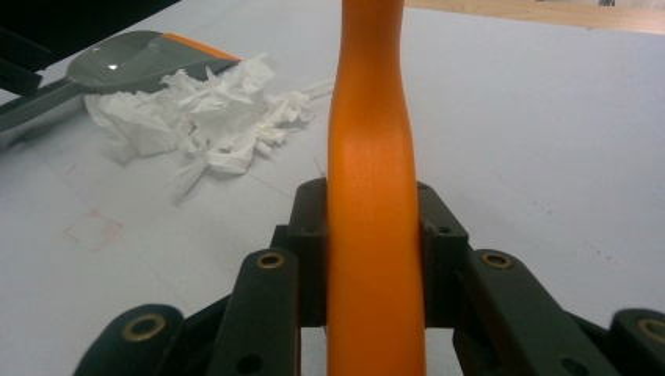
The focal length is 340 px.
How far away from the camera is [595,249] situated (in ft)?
0.576

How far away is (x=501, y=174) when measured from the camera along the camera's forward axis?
21.8 centimetres

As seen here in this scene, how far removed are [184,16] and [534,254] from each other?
562mm

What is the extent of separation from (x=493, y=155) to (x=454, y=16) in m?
0.225

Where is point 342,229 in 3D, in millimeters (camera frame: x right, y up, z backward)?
(3, -10, -82)

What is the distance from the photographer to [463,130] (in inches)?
9.87

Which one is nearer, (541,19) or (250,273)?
(250,273)

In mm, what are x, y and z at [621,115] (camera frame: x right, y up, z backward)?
(201, 50, -235)

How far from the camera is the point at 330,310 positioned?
0.254ft

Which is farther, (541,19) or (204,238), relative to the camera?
(541,19)

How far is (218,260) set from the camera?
213mm

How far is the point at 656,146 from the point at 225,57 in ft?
1.278

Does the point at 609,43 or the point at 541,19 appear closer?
the point at 609,43

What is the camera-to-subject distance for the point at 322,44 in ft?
1.265

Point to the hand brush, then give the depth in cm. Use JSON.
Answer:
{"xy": [374, 235], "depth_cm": 8.0}

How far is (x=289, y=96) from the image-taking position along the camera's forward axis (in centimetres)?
29.1

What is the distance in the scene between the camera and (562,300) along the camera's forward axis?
16.2 centimetres

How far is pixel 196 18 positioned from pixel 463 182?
1.568ft
